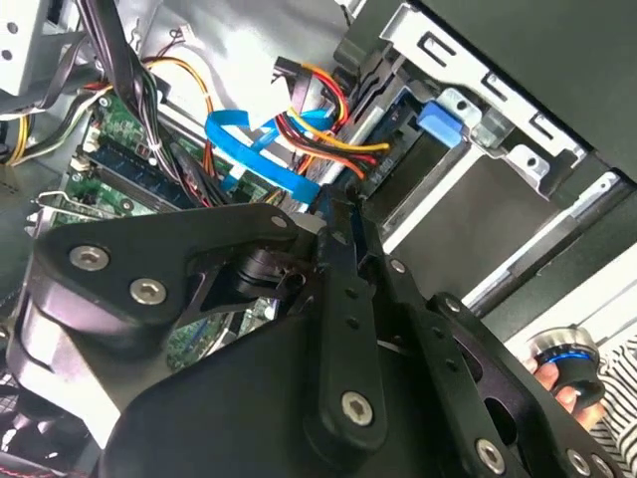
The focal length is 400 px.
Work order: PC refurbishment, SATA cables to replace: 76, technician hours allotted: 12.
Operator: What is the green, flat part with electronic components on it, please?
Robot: A circuit board
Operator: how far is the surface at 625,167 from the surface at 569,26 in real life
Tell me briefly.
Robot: 5.2 cm
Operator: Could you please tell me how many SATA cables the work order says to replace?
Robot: The work order says to replace 76 SATA cables.
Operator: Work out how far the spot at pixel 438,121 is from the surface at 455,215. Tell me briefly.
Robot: The distance is about 12.9 cm.
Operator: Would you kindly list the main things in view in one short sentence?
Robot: In view are a black gripper, an open computer case with a circuit board and assorted cables, and a hand holding a round black and silver device.
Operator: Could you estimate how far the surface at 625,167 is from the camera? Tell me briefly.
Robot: That's 13.1 cm.
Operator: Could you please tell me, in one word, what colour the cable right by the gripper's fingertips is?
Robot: Blue
